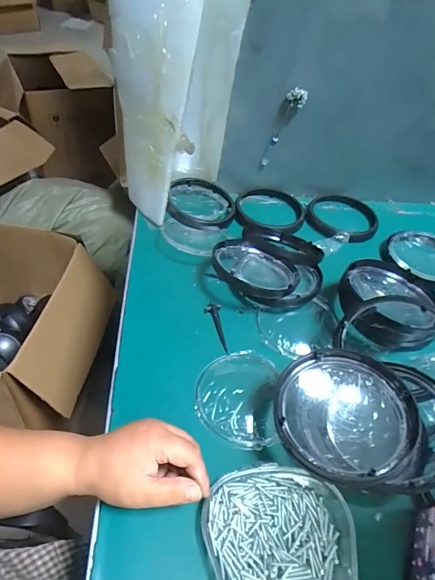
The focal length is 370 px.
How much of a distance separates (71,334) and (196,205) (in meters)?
0.56

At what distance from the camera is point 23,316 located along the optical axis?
0.95 meters

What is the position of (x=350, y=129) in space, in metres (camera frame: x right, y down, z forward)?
(0.246, -0.299, 0.725)

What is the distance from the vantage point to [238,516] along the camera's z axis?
0.36m

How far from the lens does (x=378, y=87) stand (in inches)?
26.51

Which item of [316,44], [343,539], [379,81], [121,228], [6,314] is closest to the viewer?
[343,539]

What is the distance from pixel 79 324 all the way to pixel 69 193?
2.092 ft

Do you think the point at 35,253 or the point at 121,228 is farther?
the point at 121,228

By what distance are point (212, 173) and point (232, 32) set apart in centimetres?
23.6

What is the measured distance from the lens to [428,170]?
796 mm

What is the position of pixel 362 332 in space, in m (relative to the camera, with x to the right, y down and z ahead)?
(0.190, 0.056, 0.502)

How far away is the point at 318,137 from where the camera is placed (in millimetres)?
724

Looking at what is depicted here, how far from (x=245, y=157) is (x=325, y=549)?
0.63 metres

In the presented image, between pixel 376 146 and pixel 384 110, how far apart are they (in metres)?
0.07

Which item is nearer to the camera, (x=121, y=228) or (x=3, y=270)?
(x=3, y=270)

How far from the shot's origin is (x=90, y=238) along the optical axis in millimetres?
1351

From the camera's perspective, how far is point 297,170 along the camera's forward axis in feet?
2.52

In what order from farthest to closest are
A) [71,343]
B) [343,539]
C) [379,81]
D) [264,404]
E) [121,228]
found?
[121,228], [71,343], [379,81], [264,404], [343,539]

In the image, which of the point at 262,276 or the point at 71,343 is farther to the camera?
the point at 71,343

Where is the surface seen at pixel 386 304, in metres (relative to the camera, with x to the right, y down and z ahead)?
(0.214, 0.019, 0.490)

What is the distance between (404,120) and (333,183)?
0.16m

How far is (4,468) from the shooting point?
32.4cm

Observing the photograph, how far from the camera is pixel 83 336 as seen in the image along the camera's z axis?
1054mm
